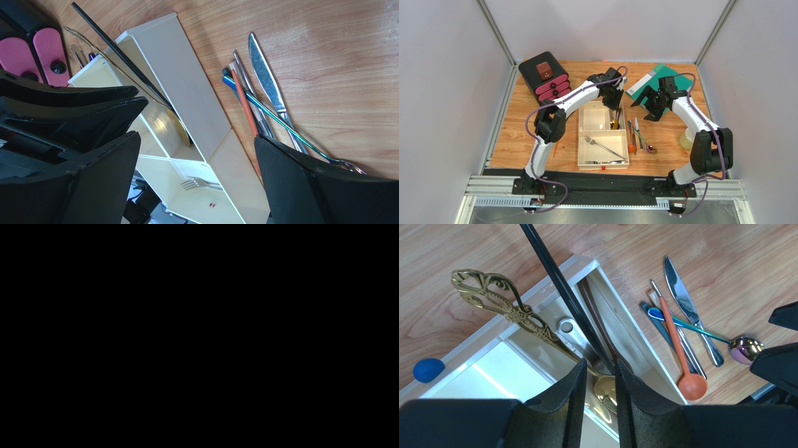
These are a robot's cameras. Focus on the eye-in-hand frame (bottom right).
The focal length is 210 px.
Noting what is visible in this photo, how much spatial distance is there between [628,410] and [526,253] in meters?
0.158

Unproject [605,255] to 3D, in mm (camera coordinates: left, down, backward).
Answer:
(-7, -76, -194)

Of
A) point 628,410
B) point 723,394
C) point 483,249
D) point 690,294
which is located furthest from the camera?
point 723,394

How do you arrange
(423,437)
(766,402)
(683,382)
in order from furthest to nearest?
(766,402) > (683,382) > (423,437)

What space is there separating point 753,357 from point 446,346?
366 millimetres

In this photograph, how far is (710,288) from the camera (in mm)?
241

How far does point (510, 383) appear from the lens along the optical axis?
216mm

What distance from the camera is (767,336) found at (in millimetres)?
305

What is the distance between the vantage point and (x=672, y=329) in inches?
9.12

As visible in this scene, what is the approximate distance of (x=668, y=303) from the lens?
0.234 m

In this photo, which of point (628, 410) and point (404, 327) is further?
point (404, 327)

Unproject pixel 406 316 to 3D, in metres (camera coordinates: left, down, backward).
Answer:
(0.159, -0.016, -0.170)

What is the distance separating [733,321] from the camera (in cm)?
27.3

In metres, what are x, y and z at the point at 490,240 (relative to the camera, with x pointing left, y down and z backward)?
(0.086, -0.077, -0.164)

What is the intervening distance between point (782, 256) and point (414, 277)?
38.9cm

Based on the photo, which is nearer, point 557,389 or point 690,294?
point 557,389

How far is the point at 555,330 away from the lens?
0.681 feet

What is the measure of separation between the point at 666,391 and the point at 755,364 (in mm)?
134

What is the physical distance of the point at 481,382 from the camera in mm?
208

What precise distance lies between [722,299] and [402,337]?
33.6 centimetres

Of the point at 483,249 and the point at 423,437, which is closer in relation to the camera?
the point at 423,437

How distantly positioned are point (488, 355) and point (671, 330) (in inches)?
7.69

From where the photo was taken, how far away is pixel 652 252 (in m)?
0.204
